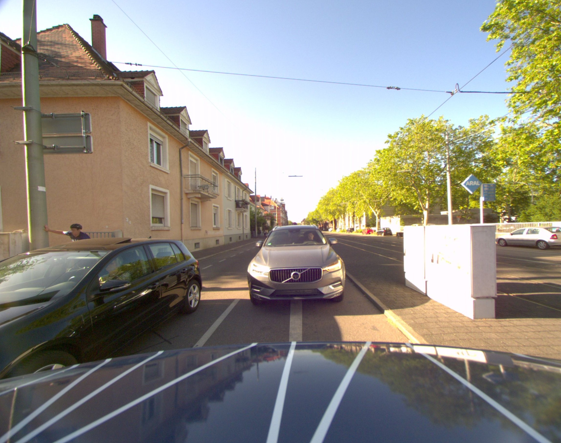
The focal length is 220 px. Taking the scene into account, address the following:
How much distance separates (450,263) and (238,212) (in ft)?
83.8

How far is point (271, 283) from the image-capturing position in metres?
3.77

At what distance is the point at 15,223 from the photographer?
10008 mm

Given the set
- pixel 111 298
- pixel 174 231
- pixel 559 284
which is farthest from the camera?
pixel 174 231

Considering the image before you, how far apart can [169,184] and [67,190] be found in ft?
14.2

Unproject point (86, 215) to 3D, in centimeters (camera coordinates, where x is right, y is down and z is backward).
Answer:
(-805, -22, -979)

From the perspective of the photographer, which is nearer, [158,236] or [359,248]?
[158,236]

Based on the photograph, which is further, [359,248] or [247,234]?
[247,234]

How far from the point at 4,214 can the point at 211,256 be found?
8.65 metres

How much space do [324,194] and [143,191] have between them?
236 ft

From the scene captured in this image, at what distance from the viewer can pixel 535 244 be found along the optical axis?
1305 cm

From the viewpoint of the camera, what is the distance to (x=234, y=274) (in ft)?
28.1

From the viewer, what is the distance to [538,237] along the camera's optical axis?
1292cm

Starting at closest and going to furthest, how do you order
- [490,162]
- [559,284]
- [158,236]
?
[559,284]
[158,236]
[490,162]

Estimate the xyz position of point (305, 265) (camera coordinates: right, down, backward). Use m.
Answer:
(0.48, 0.82, -4.01)

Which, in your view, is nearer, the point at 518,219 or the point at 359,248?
the point at 359,248

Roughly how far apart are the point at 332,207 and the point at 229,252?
58.1 meters

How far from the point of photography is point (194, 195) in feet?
50.3

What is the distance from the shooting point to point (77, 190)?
9.86 m

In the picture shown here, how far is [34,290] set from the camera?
3236mm

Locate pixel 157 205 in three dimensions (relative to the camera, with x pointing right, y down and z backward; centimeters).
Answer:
(-657, -83, -1249)

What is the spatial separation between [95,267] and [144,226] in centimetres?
946

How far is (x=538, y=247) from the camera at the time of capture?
12889 mm
